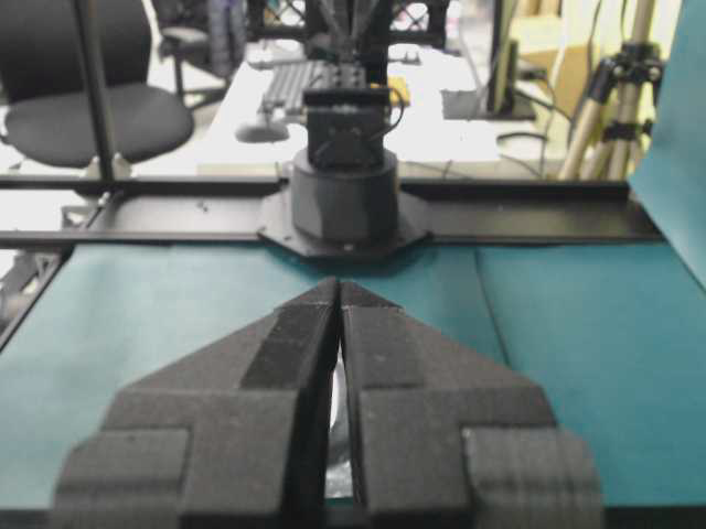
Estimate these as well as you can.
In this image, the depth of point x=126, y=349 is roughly 638mm.
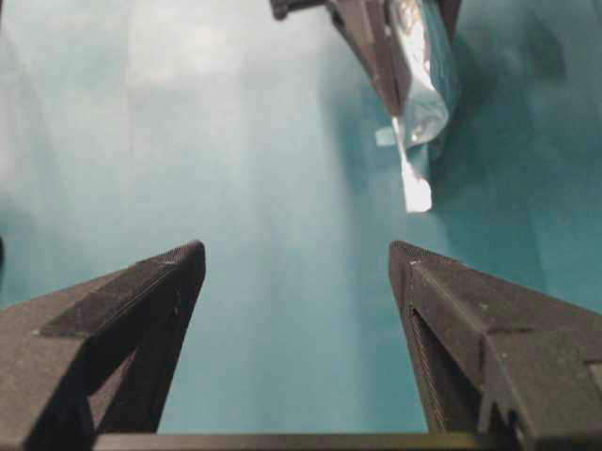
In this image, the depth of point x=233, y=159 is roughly 247mm.
